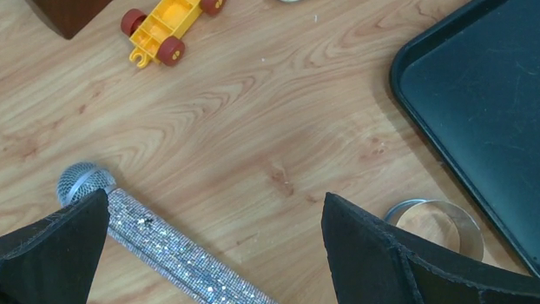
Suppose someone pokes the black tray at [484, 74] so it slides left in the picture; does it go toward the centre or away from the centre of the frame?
Toward the centre.

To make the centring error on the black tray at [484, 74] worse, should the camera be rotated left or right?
Left.

